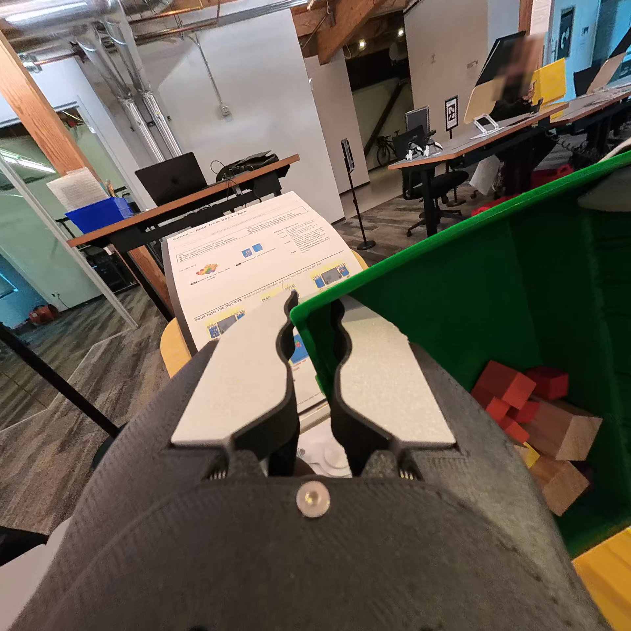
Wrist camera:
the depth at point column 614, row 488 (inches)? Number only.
8.1
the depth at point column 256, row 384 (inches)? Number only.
3.0
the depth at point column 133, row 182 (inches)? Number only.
121.6
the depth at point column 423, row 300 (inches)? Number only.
7.7
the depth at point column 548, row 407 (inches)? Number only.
8.0
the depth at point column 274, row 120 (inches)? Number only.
155.9
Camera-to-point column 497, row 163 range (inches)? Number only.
109.6
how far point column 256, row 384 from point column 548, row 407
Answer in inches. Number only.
9.4
